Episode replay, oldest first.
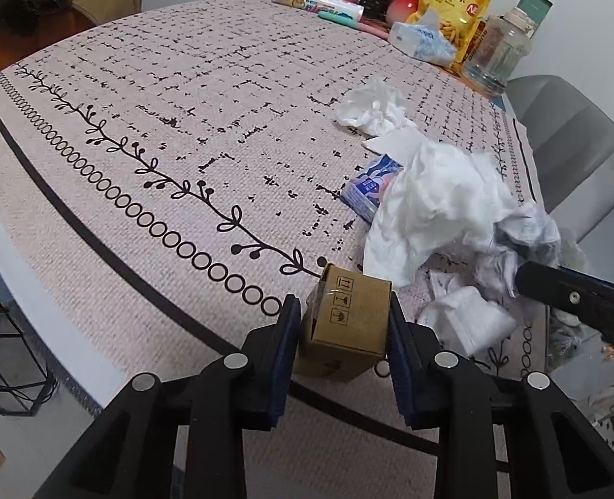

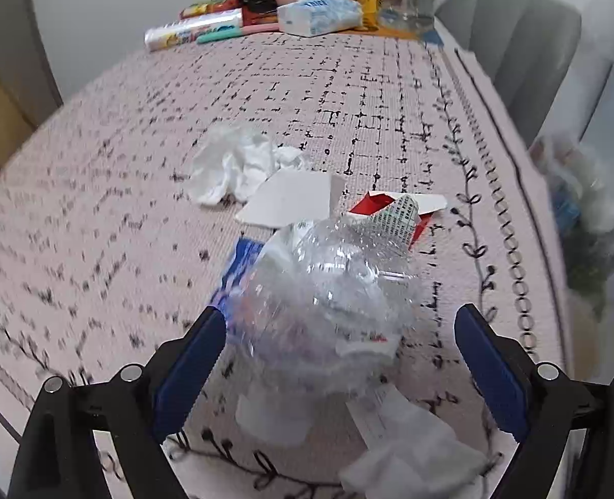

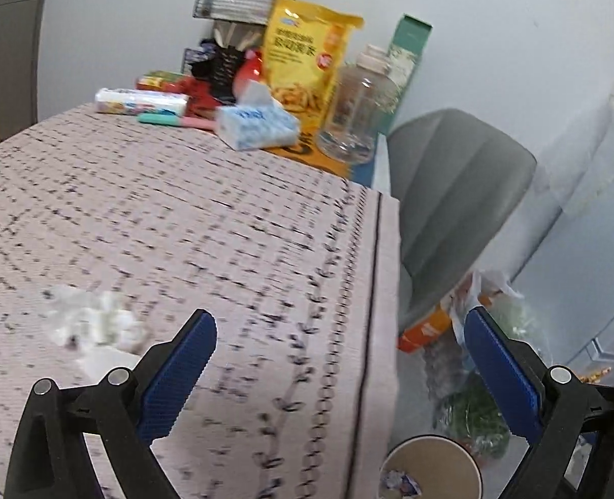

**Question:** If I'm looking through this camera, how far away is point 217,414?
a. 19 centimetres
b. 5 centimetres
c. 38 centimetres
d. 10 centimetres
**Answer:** a

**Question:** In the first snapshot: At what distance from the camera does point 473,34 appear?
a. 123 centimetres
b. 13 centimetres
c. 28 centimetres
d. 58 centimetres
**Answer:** d

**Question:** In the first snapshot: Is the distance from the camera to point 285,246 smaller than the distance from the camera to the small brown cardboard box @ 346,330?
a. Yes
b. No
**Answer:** b

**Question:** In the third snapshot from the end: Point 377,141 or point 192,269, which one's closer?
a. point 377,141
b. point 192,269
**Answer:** b

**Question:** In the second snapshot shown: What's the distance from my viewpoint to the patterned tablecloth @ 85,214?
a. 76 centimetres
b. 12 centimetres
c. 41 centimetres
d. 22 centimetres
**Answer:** d

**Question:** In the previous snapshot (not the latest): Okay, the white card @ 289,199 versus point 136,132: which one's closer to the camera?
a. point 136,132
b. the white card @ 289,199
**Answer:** b

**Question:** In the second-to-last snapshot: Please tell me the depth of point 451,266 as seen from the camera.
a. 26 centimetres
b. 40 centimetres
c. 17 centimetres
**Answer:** c

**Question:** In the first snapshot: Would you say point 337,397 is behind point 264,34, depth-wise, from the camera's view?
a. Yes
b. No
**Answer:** b

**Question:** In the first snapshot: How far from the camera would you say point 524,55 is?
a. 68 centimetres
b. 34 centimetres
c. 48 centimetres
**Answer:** c

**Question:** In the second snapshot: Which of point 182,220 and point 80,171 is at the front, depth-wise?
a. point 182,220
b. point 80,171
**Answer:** a

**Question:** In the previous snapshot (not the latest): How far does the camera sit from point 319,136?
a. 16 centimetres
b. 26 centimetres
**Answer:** b

